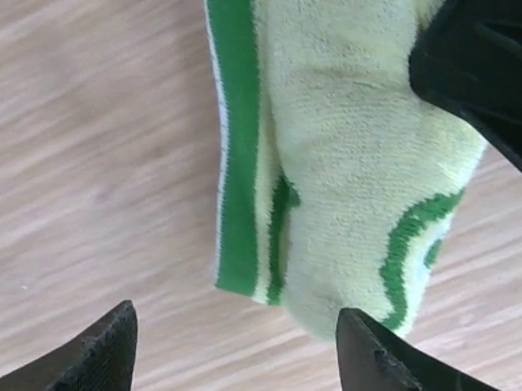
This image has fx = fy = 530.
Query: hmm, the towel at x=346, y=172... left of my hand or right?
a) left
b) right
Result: b) right
